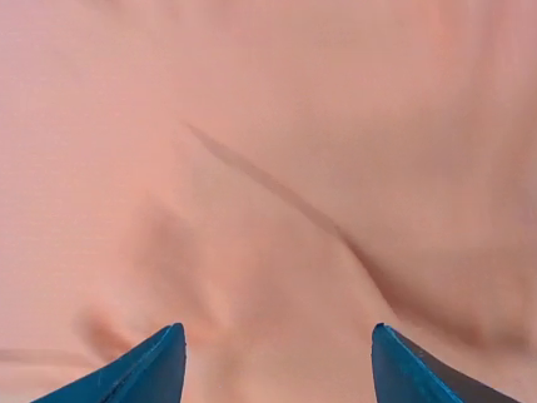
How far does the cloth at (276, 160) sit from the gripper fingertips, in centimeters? around 11.4 centimeters
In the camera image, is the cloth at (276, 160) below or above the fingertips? above
